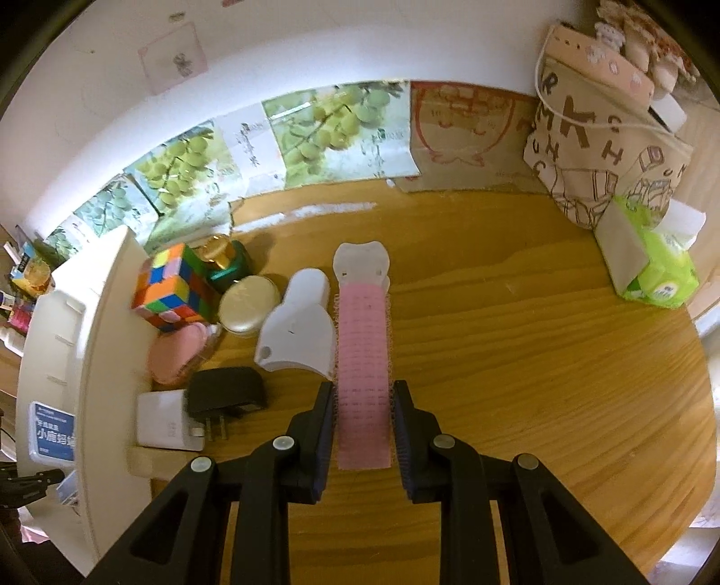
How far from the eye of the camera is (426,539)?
138mm

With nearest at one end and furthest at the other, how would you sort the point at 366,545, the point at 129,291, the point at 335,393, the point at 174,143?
1. the point at 335,393
2. the point at 366,545
3. the point at 129,291
4. the point at 174,143

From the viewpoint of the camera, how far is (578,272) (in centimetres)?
21.3

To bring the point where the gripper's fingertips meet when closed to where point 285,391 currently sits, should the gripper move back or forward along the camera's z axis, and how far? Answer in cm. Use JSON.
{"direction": "forward", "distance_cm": 6.2}

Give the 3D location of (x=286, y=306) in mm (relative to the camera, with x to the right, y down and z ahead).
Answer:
(-57, -8, 199)

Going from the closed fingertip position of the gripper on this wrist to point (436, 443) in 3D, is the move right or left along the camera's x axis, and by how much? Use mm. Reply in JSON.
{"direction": "right", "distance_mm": 20}

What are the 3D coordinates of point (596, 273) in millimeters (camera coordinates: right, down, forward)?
(240, -45, 212)

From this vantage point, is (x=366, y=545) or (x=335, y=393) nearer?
(x=335, y=393)

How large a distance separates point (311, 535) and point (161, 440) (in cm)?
12.9

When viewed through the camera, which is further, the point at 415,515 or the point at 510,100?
the point at 510,100

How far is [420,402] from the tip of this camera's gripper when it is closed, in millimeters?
67

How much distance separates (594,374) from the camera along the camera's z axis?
171 mm

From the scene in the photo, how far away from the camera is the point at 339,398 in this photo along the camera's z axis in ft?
0.36

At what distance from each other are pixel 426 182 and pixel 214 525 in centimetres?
31.9

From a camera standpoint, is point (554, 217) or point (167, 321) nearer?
point (167, 321)

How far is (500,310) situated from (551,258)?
3.59 inches

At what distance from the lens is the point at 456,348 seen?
19.5 centimetres

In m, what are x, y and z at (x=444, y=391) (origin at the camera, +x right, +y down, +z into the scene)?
(0.055, 0.051, 0.182)

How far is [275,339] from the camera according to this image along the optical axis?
188 millimetres

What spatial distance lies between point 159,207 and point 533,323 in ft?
1.59

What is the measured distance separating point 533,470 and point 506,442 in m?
0.12

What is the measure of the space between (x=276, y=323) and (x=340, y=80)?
0.25 m

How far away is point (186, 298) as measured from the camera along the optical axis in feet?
0.63

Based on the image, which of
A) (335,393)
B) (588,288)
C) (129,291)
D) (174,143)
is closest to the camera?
(335,393)

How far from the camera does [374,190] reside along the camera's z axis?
0.28 meters

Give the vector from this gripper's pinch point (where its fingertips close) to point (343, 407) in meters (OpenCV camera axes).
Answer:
(-0.010, 0.000, -0.021)

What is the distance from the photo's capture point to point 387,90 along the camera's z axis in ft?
0.73
